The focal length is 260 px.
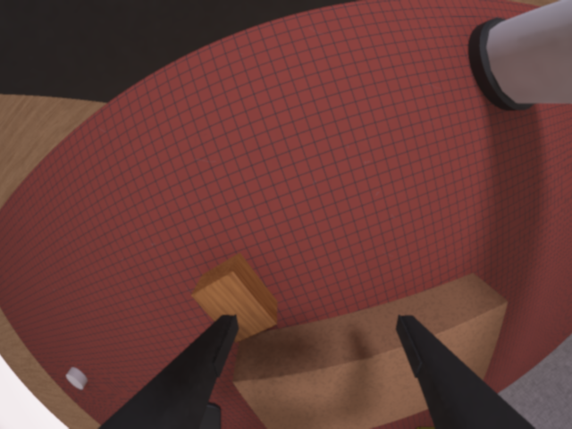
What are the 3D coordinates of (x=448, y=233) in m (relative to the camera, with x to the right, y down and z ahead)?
(0.144, 0.017, 0.199)

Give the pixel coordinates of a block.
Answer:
(237, 297)

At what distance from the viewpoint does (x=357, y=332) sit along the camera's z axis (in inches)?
7.61

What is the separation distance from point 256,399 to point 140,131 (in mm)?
232

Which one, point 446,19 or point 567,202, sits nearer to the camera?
point 446,19

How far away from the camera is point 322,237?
0.199 metres

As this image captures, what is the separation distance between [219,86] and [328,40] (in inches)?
3.34

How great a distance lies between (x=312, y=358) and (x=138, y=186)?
0.193 metres

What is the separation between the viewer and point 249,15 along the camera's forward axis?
2.032 feet

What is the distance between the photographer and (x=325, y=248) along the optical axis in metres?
0.202

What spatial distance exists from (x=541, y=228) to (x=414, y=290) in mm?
189

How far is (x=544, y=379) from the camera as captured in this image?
27.6 centimetres

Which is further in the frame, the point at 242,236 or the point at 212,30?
the point at 212,30

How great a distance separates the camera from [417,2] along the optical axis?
0.466 ft

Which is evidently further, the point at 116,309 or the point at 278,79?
the point at 116,309

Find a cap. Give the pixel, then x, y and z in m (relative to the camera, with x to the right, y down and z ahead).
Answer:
(77, 378), at (-0.326, 0.241, 0.249)

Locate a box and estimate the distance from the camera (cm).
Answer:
(363,359), 16.5 cm

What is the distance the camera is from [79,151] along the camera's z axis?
17.7cm

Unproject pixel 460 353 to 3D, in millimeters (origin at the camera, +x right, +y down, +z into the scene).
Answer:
(151, 126, 170)

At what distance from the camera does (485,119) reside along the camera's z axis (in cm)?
16.9
